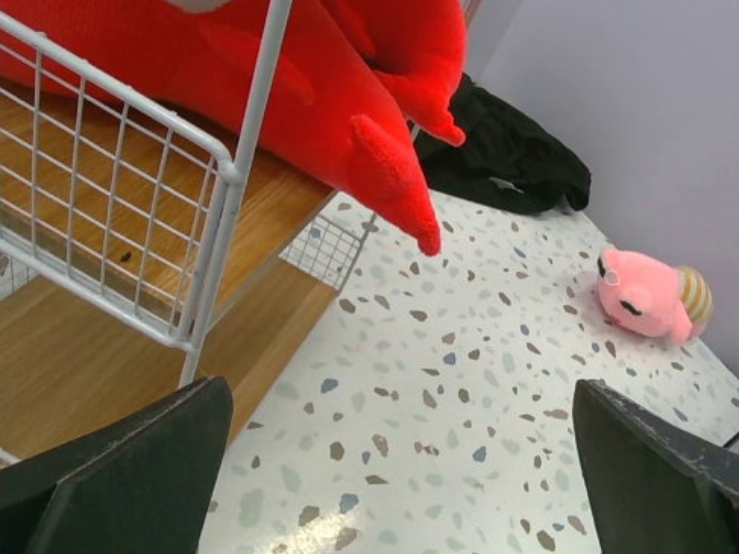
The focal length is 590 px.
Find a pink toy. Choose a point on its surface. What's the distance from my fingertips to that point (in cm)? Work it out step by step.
Where the fingertips would meet: at (400, 391), depth ≈ 14.8 cm
Pink toy: at (651, 296), depth ≈ 69.9 cm
Ahead = object depth - fingertip depth = 69.9 - 14.8 = 55.1 cm
Right of the fingertips ≈ 26.7 cm
Down from the fingertips ≈ -2.0 cm
Straight-line distance = sqrt(ahead^2 + right^2 + down^2) = sqrt(55.1^2 + 26.7^2 + (-2.0)^2) = 61.3 cm
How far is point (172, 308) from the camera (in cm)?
18.8
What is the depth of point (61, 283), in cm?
18.9
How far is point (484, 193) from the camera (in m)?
0.81
